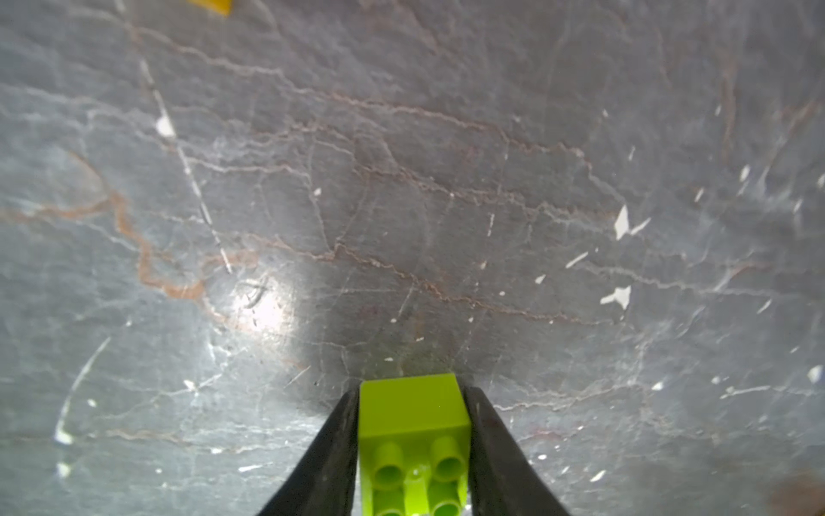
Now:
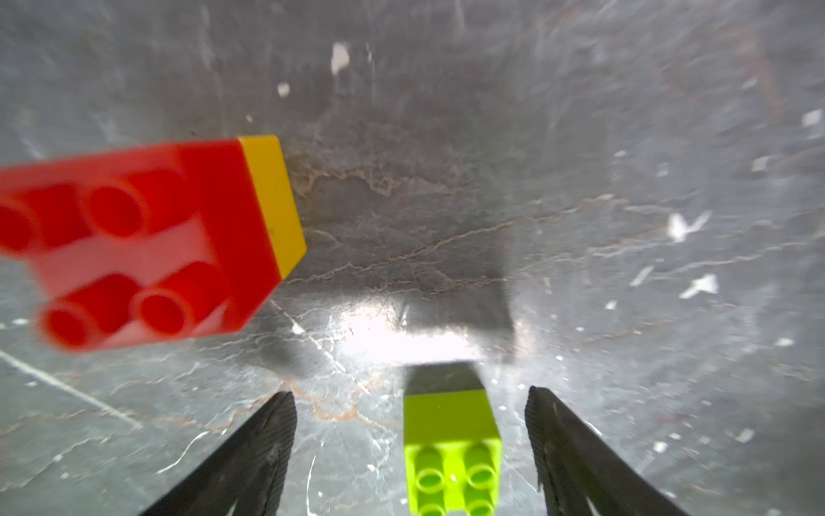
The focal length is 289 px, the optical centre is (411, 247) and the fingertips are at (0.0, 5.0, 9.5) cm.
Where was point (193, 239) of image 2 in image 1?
out of view
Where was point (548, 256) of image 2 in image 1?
[504, 189]
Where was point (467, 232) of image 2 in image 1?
[435, 112]
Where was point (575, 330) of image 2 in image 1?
[497, 293]
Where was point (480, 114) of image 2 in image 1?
out of view
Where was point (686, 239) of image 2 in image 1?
[623, 239]
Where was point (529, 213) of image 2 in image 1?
[504, 127]
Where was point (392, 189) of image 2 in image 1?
[373, 4]
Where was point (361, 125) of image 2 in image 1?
out of view
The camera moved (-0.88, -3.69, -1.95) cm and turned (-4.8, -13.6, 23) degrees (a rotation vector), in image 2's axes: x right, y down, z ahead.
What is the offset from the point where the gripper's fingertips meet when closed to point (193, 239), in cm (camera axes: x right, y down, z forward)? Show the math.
In image 1: out of view, so can't triangulate
Estimated depth ≈ 4.9 cm
Right of the camera = (x − centre x) × depth ÷ focal length = (193 − 411) × 4.9 ÷ 289 = -3.7 cm
Down from the camera = (y − centre y) × depth ÷ focal length = (239 − 247) × 4.9 ÷ 289 = -0.1 cm
From the fingertips = (right, down, depth) − fingertips = (-3.7, -0.1, 4.9) − (0.0, 5.0, 9.5) = (-3.7, -5.1, -4.6) cm
Is that point where the fingertips would close? no
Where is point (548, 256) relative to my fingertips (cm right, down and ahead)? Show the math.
In image 1: (504, 189)
Lens distortion: small
Corrected for the turn = (504, 189) rotated by (4.8, 13.6, -23) degrees = (548, 105)
Shift in y = 105 − 256 = -151 px
Pixels from centre = 105 − 247 = -142 px
Depth = (focal length × move down − pixels from centre × move ahead) ÷ shift = (289 × (-3.69) − (-142) × (-1.95)) ÷ (-151) = (-1066.41 − 276.9) ÷ (-151) = -1343.31 ÷ (-151) = 8.9 cm
Right of the camera = (x − centre x) × depth ÷ focal length = (548 − 411) × 8.9 ÷ 289 = 4.2 cm
Down from the camera = (y − centre y) × depth ÷ focal length = (256 − 247) × 8.9 ÷ 289 = 0.3 cm
From the fingertips = (right, down, depth) − fingertips = (4.2, 0.3, 8.9) − (0.0, 5.0, 9.5) = (4.2, -4.7, -0.6) cm
Is that point where the fingertips would close? no
